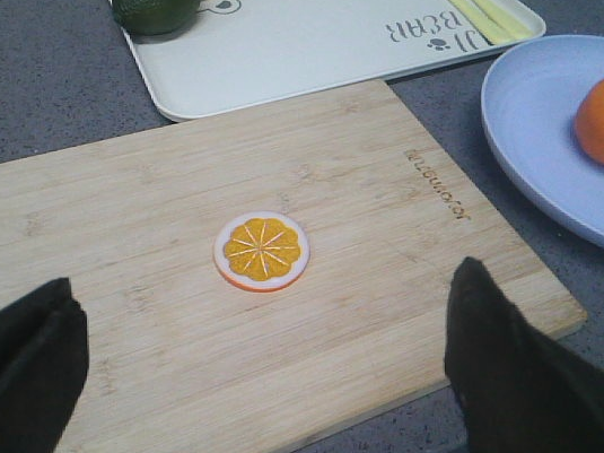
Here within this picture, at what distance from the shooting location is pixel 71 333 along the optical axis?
9.4cm

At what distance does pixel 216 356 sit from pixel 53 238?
0.413 feet

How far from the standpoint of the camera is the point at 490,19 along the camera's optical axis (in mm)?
544

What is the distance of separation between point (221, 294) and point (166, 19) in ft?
0.906

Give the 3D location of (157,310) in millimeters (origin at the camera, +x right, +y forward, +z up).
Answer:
(-79, 304, -46)

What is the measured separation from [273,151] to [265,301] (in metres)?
0.123

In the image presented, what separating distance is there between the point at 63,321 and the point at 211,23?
1.566ft

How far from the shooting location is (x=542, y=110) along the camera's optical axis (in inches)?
18.04

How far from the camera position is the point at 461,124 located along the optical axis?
17.64 inches

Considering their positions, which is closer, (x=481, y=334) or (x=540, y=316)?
(x=481, y=334)

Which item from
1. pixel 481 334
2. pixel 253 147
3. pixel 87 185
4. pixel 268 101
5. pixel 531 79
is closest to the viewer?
pixel 481 334

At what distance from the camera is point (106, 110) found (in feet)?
1.402

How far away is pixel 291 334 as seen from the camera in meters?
0.302

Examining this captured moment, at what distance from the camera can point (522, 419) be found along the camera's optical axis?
0.277 ft

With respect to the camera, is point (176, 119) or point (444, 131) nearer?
point (176, 119)

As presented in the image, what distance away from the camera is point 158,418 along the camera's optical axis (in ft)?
0.881

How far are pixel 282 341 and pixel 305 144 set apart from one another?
158 millimetres

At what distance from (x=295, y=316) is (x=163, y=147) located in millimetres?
160

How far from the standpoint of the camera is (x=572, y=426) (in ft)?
0.243

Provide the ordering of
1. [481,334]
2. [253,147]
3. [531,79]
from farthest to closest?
[531,79]
[253,147]
[481,334]

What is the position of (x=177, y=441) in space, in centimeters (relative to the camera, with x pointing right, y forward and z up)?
(-5.8, 26.3, -10.0)

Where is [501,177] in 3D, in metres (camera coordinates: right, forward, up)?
(0.146, 0.412, 0.036)
